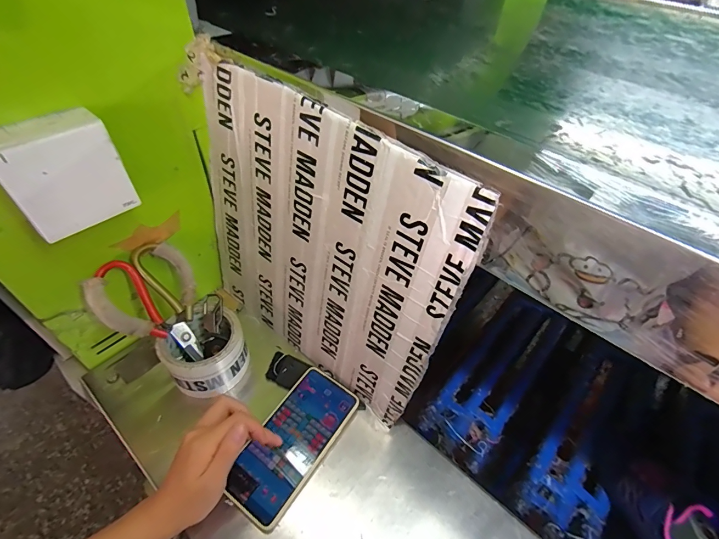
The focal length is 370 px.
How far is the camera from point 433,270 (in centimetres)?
30.5

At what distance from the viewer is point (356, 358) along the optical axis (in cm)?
43.5

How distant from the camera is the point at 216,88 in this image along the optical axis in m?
0.392

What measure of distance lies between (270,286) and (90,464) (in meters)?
1.009

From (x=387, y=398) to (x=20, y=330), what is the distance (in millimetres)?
453

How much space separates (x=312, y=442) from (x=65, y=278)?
0.329 metres

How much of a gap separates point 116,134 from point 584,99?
0.457 m

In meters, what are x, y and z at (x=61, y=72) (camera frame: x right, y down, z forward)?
(-0.248, -0.164, 0.308)

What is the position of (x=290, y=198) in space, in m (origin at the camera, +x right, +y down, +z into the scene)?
(-0.073, -0.074, 0.388)

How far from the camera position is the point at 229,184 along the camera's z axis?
1.485 feet

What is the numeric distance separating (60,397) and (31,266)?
3.664 ft

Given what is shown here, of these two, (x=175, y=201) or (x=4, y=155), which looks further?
(x=175, y=201)

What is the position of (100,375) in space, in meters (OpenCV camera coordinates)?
(-0.353, 0.145, 0.503)

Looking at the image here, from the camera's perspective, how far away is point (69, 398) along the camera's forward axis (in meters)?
1.196

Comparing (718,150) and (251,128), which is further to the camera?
(251,128)

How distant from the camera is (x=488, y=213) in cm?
25.7

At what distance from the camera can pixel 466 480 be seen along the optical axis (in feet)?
1.398

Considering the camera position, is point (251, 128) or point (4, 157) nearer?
point (4, 157)

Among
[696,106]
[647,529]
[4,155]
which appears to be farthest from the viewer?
[647,529]

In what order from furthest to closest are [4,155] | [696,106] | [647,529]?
[647,529] → [696,106] → [4,155]

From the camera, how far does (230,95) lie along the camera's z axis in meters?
0.383

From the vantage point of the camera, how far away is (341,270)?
38.5 cm

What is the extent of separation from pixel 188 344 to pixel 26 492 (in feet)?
3.362
